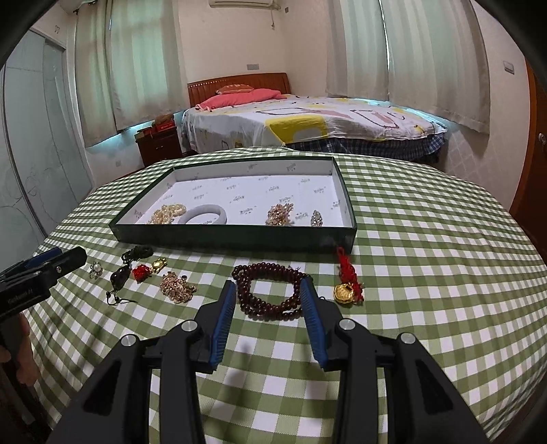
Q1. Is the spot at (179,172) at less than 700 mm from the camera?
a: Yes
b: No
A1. a

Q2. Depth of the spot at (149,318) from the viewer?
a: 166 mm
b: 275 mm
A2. a

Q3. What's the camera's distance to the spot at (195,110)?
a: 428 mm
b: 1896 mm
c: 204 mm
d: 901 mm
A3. b

